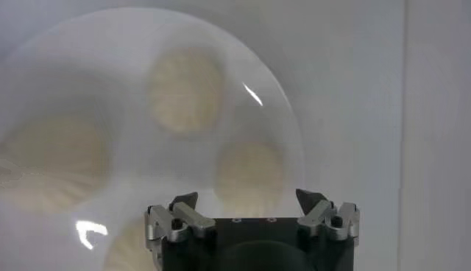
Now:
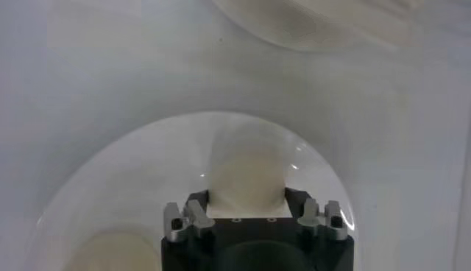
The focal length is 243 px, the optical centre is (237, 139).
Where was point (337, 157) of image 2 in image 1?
[279, 72]
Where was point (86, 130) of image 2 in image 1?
[26, 26]
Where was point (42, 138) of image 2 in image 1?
out of view
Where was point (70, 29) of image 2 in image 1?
out of view
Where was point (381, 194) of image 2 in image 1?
[325, 109]
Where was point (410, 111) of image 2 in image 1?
[347, 35]
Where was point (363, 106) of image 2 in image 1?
[302, 27]
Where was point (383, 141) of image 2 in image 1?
[323, 60]
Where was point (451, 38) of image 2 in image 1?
out of view
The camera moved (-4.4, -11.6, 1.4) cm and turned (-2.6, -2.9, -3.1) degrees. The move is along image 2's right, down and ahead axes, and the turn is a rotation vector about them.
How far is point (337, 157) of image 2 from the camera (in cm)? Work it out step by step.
Same point in image 1: (279, 72)
Lens distortion: small
With the camera's turn undone = (279, 72) rotated by (2.6, 2.9, 3.1) degrees = (296, 62)
Disparity in y = 62 - 157 = -95 px
Pixels from centre = 62 - 139 = -77 px
Depth = (focal length * move down - pixels from centre * move ahead) / disparity = (243 * (-11.6) - (-77) * 1.4) / (-95) = (-2818.8 - (-107.8)) / (-95) = -2711 / (-95) = 28.5 cm
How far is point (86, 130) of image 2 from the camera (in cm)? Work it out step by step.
Same point in image 1: (26, 26)
Lens distortion: small
With the camera's turn undone = (26, 26) rotated by (2.6, 2.9, 3.1) degrees = (49, 6)
Disparity in y = 6 - 130 = -124 px
Pixels from centre = 6 - 139 = -133 px
Depth = (focal length * move down - pixels from centre * move ahead) / disparity = (243 * (-11.6) - (-133) * 1.4) / (-124) = (-2818.8 - (-186.2)) / (-124) = -2632.6 / (-124) = 21.2 cm
